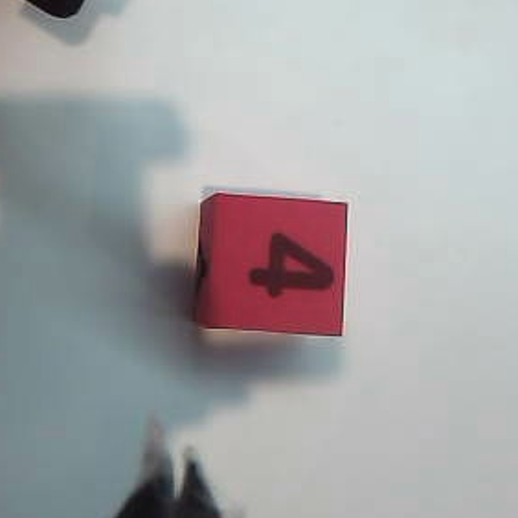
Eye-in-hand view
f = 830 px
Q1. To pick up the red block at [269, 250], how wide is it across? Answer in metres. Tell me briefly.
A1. Looks like 0.05 meters.

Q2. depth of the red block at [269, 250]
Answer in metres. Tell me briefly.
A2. Estimated at 0.31 meters.

